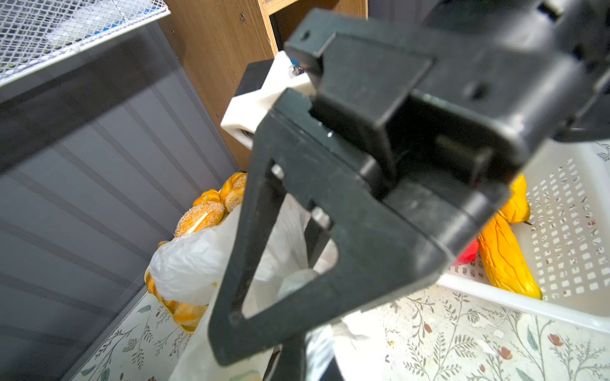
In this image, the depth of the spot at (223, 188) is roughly 54.3cm.
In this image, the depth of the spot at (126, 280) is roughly 44.6cm.
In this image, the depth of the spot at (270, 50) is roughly 29.4cm.
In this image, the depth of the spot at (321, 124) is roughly 6.2cm.
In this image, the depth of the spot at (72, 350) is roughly 39.8cm.
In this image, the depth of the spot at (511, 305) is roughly 19.8cm.
